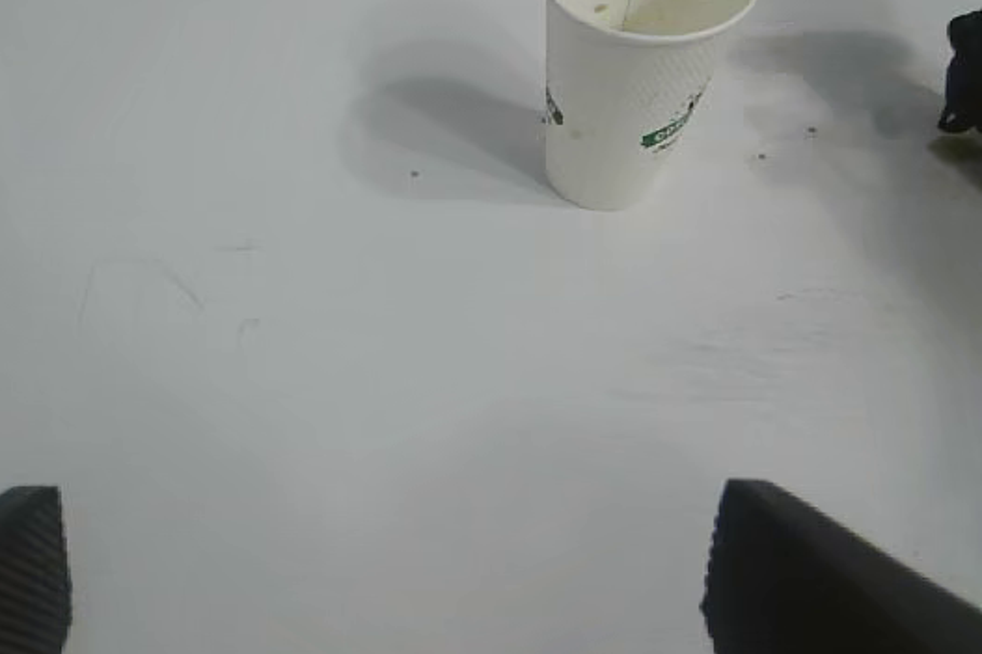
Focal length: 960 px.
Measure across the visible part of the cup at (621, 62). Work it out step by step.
Physical size ~ 7.3 cm
Edge pixels: (546, 62), (716, 62)
Size in the image = 716 - 546 = 170 px
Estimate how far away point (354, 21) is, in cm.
58.2
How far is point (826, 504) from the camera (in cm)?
40.3
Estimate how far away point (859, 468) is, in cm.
41.2
